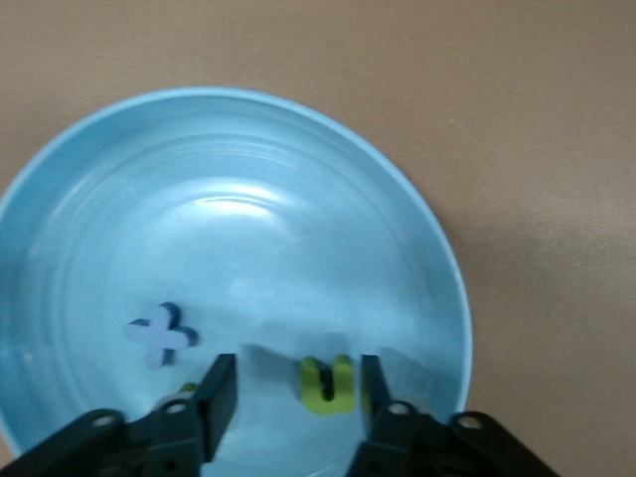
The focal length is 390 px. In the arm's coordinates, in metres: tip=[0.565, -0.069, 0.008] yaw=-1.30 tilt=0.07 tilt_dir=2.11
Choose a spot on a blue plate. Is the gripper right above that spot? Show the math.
Blue plate: pixel (229, 204)
Spot straight below the gripper: (296, 388)
Gap right in the image ≈ -0.028 m
Gap up in the image ≈ 0.078 m
Image right, in the arm's axes = (cos(yaw), sin(yaw)) = (cos(-1.30), sin(-1.30)) = (0.267, -0.964)
Image up, in the arm's axes = (-sin(yaw), cos(yaw)) = (0.964, 0.267)
Move = gap right · image right + gap up · image up = -0.028 · (0.267, -0.964) + 0.078 · (0.964, 0.267) = (0.068, 0.048) m
Target = tip + move = (0.565, -0.069) + (0.068, 0.048) = (0.633, -0.021) m
Distance to move = √(0.068² + 0.048²) = 0.083 m
Lined up (within 0.02 m)? 0.083 ≥ 0.02, so no
